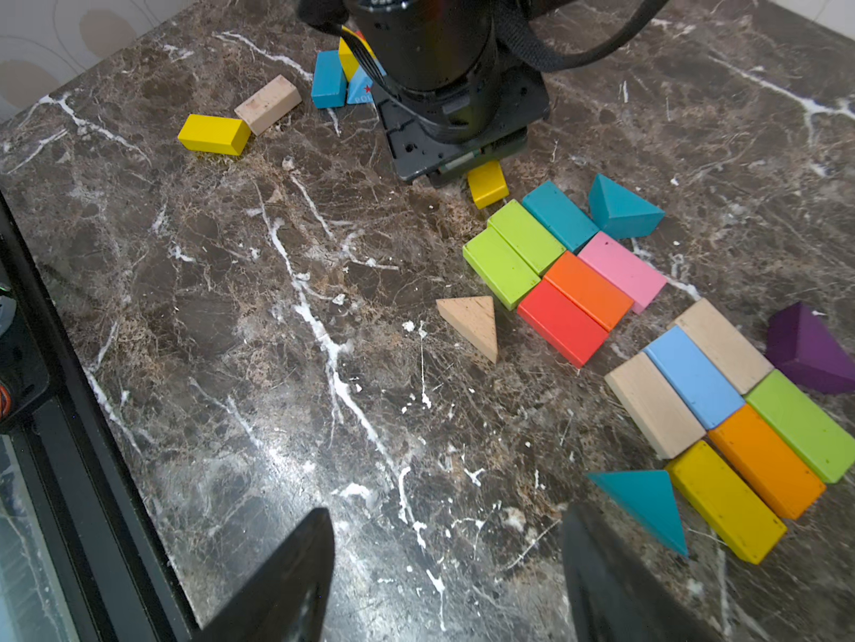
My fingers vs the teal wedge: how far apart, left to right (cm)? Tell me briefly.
Looks like 11.2 centimeters to the right.
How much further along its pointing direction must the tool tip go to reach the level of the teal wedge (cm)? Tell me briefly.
Close to 7.6 centimeters.
